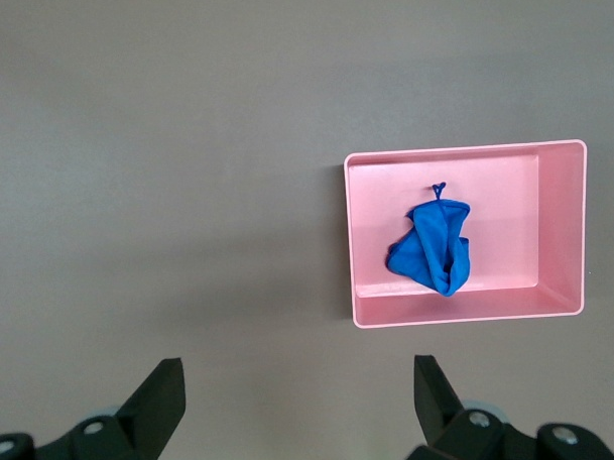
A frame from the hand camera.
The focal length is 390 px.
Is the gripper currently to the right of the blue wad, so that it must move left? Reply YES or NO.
NO
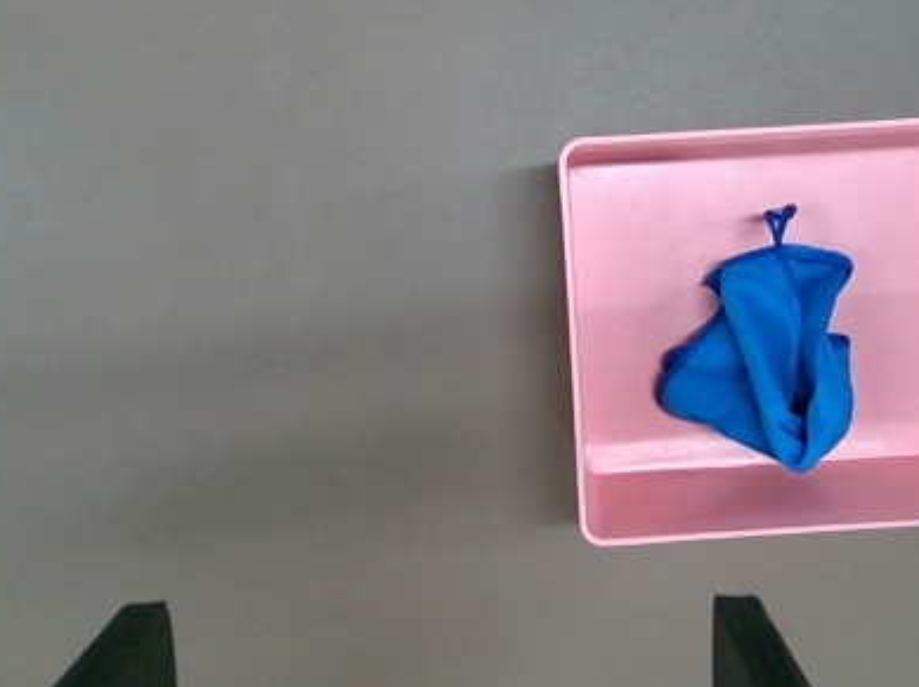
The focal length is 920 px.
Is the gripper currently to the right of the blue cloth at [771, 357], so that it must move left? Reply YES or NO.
NO
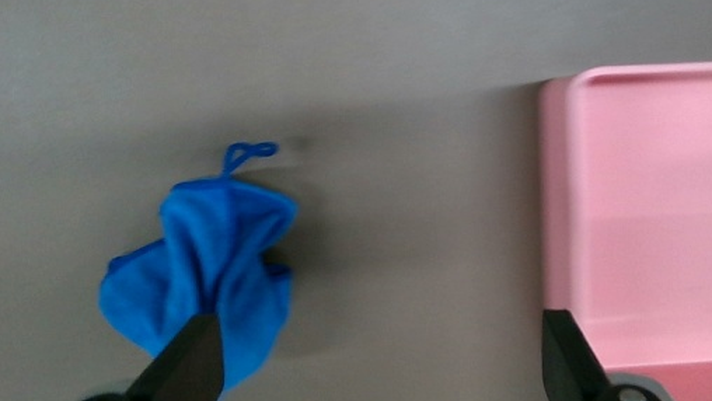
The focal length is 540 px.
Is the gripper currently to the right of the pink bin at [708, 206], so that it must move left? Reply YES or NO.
NO
